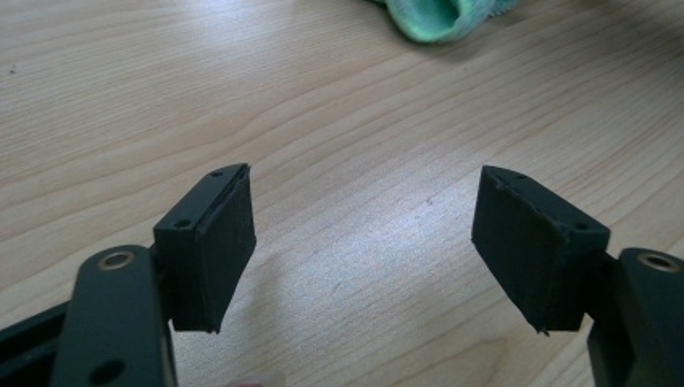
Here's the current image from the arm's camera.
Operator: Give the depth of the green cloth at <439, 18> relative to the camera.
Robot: approximately 18.9 cm
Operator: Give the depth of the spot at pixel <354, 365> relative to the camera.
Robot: approximately 10.8 cm
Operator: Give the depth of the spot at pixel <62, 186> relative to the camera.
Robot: approximately 13.6 cm
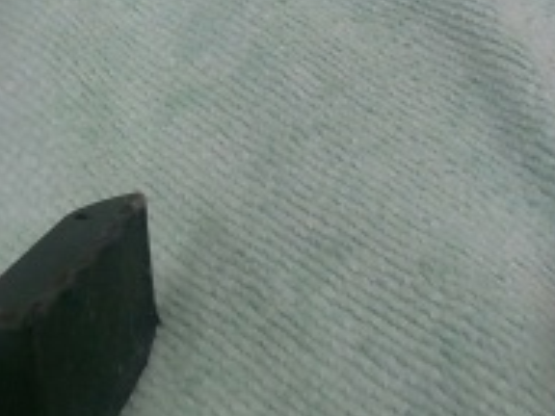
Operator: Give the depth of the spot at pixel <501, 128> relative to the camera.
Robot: approximately 11.8 cm
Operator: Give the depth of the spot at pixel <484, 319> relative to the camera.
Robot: approximately 10.1 cm
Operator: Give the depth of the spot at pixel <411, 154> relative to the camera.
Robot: approximately 11.7 cm
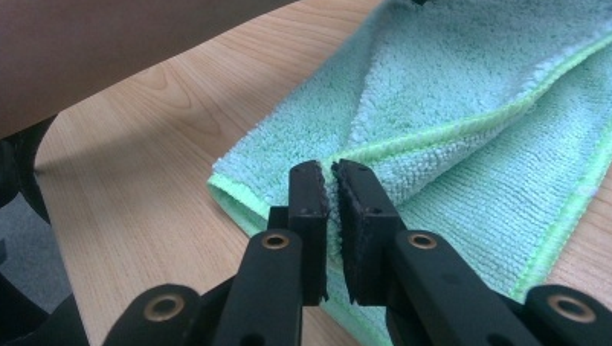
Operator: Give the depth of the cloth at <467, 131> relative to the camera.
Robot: approximately 10.5 cm
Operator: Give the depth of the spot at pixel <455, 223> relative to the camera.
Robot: approximately 9.7 cm
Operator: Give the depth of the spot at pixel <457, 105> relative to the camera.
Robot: approximately 13.3 cm
